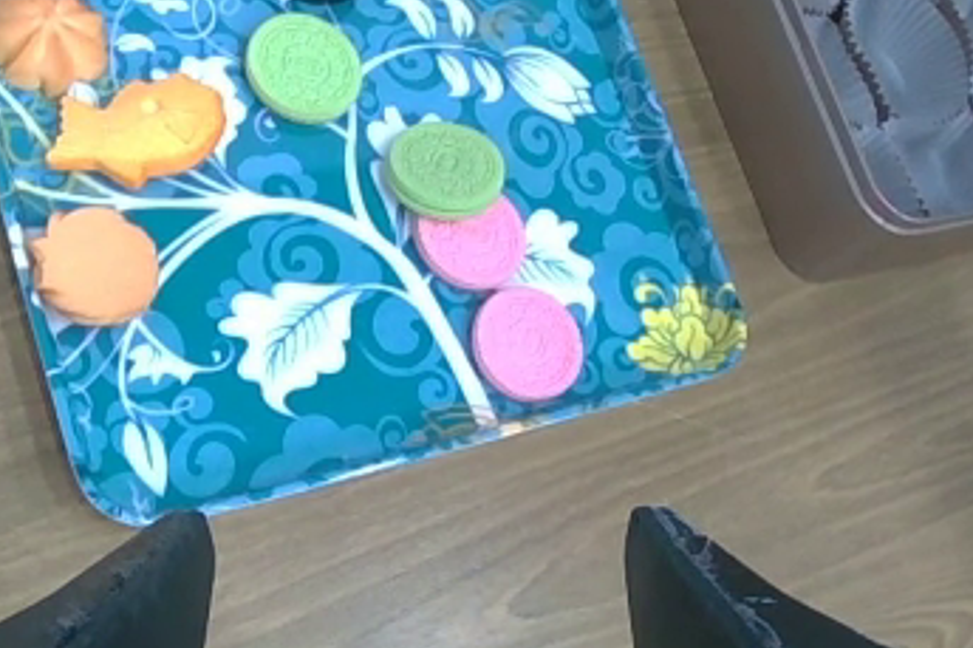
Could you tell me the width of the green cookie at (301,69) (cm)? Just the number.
4.3
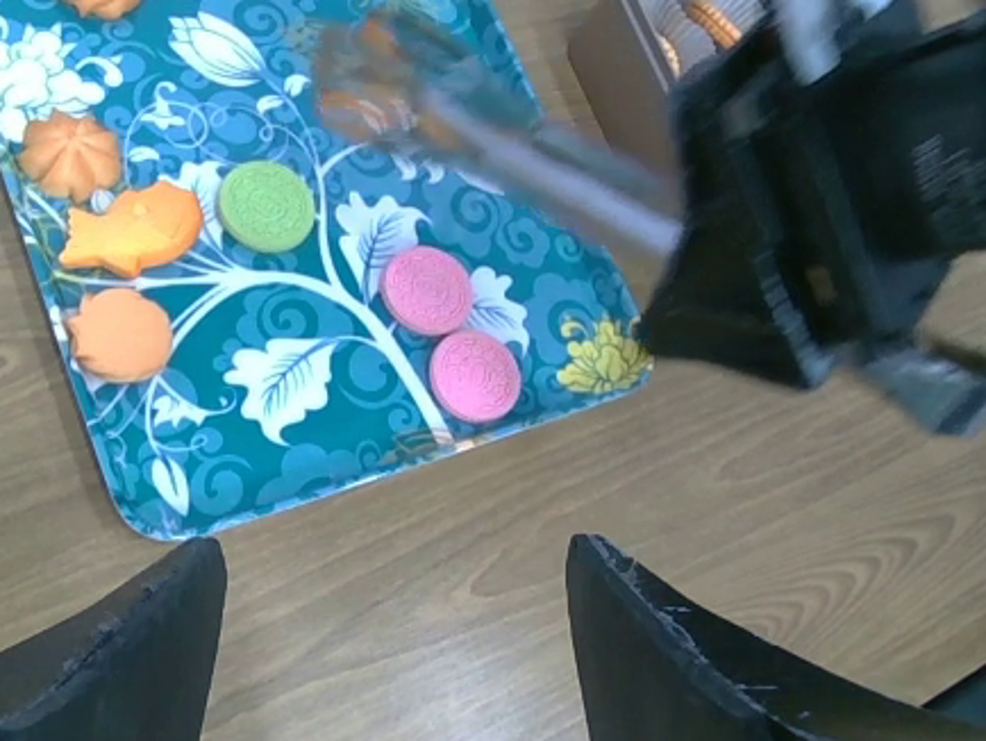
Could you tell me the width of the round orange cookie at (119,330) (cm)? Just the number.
3.8
